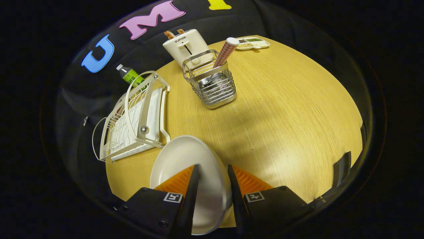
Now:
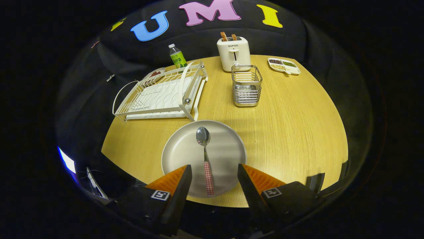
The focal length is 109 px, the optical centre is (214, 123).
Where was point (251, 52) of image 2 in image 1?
[208, 41]
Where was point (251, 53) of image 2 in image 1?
[207, 42]
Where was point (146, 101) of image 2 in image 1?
[119, 137]
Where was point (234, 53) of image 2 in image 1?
[186, 47]
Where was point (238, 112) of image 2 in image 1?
[215, 116]
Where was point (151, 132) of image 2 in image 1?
[137, 169]
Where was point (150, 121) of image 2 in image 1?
[131, 157]
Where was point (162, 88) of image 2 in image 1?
[130, 117]
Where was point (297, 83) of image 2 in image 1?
[273, 54]
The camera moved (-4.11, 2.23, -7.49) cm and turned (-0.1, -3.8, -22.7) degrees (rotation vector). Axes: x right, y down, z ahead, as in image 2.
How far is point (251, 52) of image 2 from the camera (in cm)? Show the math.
Match in image 1: (208, 41)
Lens distortion: too large to triangulate
Depth by eye ≈ 56.0 cm
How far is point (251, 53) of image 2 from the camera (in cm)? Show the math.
Match in image 1: (207, 42)
Lens distortion: too large to triangulate
Depth by eye ≈ 56.8 cm
